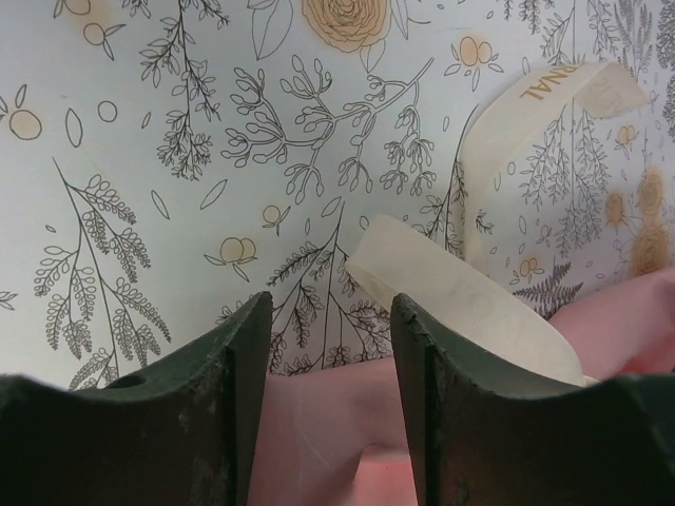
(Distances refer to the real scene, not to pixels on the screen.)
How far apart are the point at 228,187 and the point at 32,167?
5.9cm

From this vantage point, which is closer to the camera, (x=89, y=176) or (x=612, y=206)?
(x=89, y=176)

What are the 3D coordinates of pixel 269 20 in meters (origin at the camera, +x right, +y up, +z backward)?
(-0.024, 0.085, -0.149)

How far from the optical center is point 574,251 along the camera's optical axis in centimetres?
24.6

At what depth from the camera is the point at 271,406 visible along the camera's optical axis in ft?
0.509

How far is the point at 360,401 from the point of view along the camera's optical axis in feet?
0.535

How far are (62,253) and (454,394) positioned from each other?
125 mm

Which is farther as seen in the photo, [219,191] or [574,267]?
[574,267]

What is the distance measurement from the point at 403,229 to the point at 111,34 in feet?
0.424

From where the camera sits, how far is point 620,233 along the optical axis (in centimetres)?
26.4

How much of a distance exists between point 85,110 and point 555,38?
0.222 m

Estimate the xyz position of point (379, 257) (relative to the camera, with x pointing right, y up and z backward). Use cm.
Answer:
(1.9, -0.1, -18.2)

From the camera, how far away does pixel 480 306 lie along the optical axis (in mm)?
185

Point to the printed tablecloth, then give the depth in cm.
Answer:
[157, 159], 14.0 cm

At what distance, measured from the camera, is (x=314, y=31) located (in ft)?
0.515

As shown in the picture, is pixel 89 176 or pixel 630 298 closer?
pixel 89 176

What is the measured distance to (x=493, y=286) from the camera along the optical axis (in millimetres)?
188

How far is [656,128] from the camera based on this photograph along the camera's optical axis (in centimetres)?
26.5
